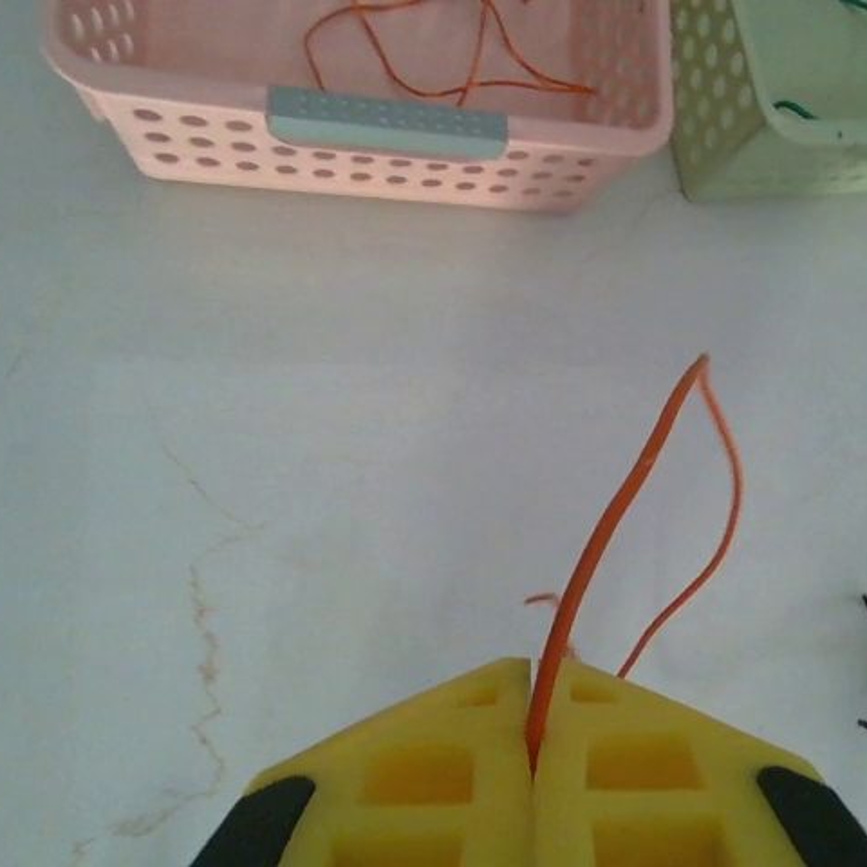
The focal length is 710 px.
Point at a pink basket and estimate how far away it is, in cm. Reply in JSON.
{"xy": [201, 82], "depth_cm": 22.4}
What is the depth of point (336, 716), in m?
0.280
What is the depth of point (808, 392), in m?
0.361
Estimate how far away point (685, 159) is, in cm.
33.9
